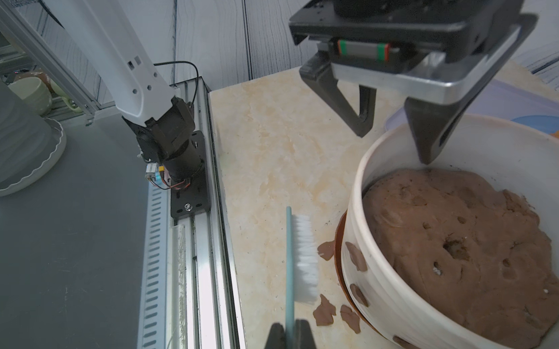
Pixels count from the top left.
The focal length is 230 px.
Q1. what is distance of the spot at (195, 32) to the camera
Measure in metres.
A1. about 0.606 m

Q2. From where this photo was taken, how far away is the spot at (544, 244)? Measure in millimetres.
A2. about 189 mm

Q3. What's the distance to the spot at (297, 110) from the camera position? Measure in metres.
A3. about 0.524 m

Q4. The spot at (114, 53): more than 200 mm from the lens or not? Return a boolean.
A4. true

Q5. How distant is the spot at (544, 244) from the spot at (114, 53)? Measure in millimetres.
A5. about 475 mm

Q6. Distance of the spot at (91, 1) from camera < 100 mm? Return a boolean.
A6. false

